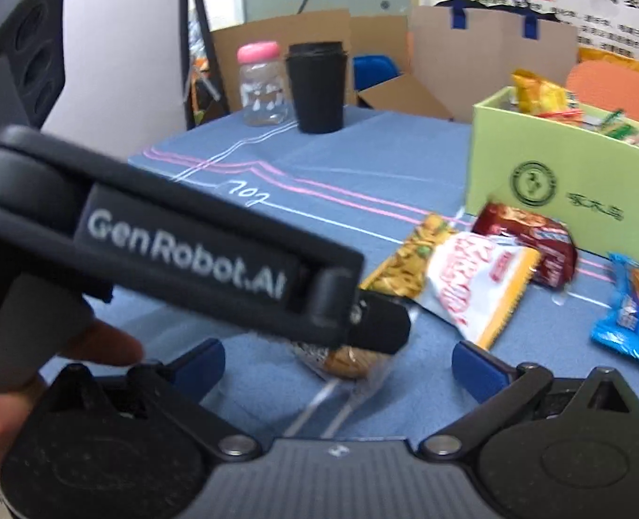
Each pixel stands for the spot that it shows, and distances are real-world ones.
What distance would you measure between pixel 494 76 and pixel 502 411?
86.1 cm

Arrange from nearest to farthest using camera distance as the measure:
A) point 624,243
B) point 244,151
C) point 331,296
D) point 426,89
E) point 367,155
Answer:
point 331,296 < point 624,243 < point 367,155 < point 244,151 < point 426,89

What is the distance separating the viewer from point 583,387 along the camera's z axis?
6.6cm

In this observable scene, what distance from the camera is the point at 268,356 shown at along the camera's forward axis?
0.172 m

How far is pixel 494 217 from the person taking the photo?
20.9cm

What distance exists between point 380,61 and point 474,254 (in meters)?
0.778

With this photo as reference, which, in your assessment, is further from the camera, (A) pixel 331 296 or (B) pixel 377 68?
(B) pixel 377 68

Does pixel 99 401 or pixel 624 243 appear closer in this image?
pixel 99 401

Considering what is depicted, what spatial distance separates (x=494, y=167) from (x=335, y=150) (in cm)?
21.0

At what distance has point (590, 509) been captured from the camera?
0.030 metres

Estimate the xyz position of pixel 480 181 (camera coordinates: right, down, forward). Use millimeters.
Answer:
(122, -60, 243)

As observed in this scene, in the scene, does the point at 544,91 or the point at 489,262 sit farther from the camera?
the point at 544,91

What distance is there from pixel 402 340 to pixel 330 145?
1.136 ft

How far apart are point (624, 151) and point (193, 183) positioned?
39.2 centimetres

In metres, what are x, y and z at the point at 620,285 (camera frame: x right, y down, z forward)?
(0.184, 0.016, 0.156)

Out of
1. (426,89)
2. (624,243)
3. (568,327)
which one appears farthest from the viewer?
(426,89)

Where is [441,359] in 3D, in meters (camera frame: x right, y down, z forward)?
(0.059, 0.049, 0.159)

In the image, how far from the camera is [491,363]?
102 mm

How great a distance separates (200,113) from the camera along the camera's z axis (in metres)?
0.793

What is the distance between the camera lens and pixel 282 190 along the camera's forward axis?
321 mm

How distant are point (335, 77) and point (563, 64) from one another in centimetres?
60.4

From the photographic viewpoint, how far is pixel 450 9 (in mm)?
650

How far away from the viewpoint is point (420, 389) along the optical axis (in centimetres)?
14.8
